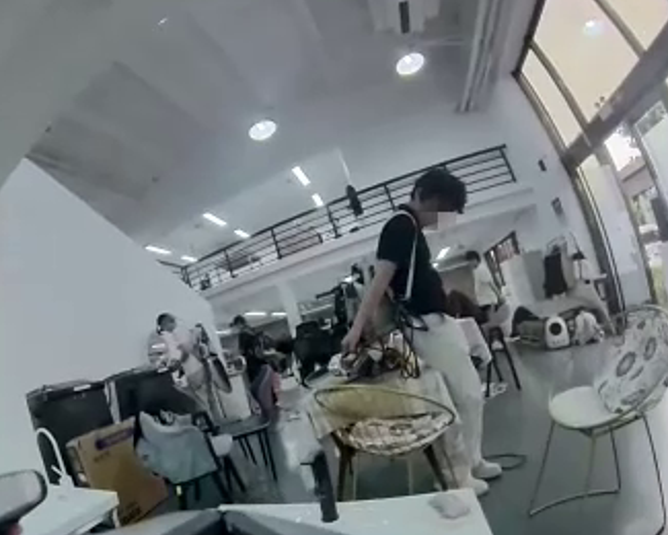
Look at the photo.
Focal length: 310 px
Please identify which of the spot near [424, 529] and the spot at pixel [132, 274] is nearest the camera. The spot near [424, 529]
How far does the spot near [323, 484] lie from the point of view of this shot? 0.62 m
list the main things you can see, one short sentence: A few people, round-backed chairs with patterned cushions, tables with cables and gear, a cardboard box, black cases, an upper railing, ceiling lights and big windows.
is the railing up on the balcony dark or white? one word Dark
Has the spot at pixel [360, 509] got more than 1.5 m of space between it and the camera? No
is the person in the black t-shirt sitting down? No, they're standing.
